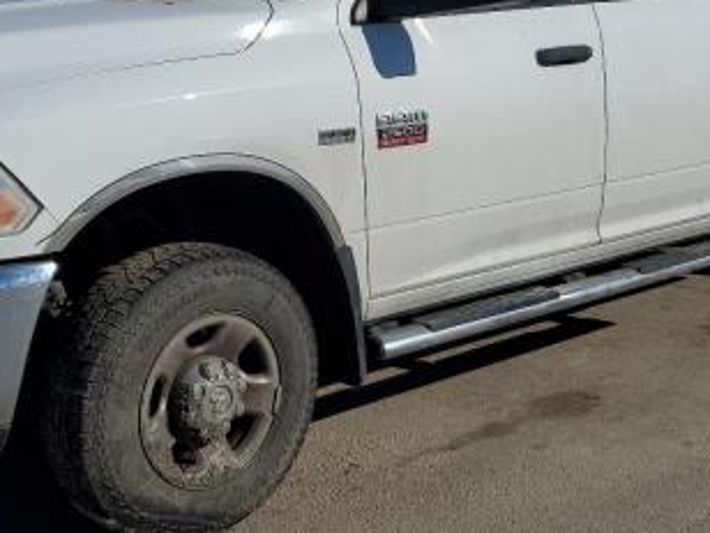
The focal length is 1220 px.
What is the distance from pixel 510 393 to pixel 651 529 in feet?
4.12

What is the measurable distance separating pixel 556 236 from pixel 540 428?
2.26ft

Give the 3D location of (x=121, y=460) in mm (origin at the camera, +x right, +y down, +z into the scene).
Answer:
(-613, 506, 3212)

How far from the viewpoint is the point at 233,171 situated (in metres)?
3.37

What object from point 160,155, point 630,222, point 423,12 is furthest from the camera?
point 630,222

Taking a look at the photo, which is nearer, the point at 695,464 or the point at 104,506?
the point at 104,506

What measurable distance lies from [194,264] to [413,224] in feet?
2.79

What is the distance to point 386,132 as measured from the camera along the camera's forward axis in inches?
145

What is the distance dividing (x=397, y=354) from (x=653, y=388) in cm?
144

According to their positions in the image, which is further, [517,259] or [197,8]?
[517,259]

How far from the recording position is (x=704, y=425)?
4.40m

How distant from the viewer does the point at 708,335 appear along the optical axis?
5.55 meters

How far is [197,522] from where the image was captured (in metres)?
3.43

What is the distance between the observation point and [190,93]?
3258mm

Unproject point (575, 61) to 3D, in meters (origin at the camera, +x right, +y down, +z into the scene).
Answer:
(0.77, -0.72, 4.25)

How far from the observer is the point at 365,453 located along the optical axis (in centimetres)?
419

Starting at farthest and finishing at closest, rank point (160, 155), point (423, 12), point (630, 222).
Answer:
point (630, 222) → point (423, 12) → point (160, 155)

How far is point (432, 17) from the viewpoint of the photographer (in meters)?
3.86

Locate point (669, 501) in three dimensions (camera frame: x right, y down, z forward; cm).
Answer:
(96, 72, 376)

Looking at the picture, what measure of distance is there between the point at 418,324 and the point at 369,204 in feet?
1.61

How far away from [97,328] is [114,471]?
15.1 inches

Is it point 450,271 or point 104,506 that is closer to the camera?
point 104,506

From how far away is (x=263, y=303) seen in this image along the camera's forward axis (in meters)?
3.45
